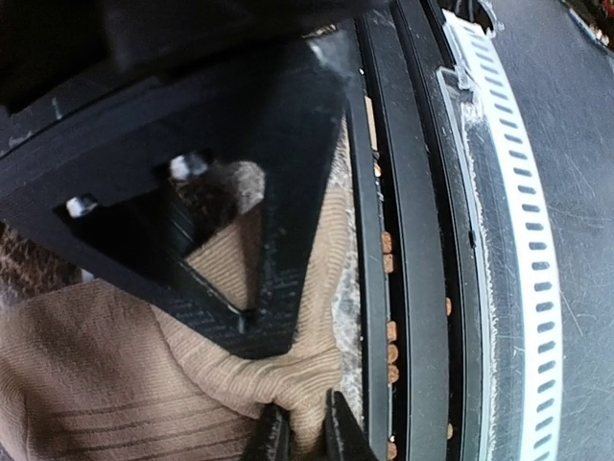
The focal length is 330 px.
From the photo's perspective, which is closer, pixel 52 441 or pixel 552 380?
pixel 52 441

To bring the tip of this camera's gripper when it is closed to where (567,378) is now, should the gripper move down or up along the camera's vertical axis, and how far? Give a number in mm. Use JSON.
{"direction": "down", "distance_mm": 30}

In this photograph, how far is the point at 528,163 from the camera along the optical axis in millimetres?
161

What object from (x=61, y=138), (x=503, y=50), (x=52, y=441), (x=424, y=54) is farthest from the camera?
(x=503, y=50)

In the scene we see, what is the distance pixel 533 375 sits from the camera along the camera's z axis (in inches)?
4.98

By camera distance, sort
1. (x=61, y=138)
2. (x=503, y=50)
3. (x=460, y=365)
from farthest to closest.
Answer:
(x=503, y=50), (x=460, y=365), (x=61, y=138)

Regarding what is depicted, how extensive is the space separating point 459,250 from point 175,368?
124 millimetres

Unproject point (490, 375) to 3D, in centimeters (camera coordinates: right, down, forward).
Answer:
(8.6, 6.4, 12.1)

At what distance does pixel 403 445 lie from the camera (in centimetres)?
10.9

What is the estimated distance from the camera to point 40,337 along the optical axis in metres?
0.085

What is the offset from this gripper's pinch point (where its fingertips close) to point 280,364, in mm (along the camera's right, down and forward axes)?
(-7, -19, -11)

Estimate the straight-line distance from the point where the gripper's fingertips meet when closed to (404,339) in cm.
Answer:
5.0

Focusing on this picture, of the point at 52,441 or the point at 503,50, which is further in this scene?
the point at 503,50

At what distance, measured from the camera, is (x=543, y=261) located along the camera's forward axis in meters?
0.145

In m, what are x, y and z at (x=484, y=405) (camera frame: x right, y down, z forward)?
(0.084, 0.078, 0.118)

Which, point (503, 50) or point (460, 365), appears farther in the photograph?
point (503, 50)

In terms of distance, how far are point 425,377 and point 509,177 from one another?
0.116 meters

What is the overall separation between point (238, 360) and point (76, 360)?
0.188ft

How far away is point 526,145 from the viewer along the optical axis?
0.165 metres

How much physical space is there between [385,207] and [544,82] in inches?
8.20

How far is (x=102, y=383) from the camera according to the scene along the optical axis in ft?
0.279

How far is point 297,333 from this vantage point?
8.5 cm

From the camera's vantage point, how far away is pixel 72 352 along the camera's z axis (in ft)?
0.281

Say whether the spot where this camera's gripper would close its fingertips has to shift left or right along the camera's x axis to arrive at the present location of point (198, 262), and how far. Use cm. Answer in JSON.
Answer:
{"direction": "left", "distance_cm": 2.6}

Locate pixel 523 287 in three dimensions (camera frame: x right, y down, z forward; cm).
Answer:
(11.3, 2.8, 13.7)

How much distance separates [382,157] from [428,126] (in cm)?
3.7

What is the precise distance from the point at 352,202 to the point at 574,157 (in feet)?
0.644
